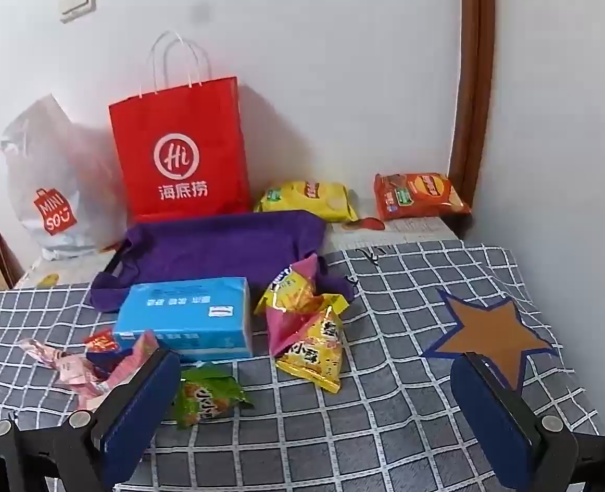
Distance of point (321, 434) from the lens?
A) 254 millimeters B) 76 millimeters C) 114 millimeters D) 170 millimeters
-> A
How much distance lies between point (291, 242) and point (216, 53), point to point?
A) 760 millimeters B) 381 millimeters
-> B
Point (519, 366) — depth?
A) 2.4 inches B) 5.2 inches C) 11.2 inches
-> C
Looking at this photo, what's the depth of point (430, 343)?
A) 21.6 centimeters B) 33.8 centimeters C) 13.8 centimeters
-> B
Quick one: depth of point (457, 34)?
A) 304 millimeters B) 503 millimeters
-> B
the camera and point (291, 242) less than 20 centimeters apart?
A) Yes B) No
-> B
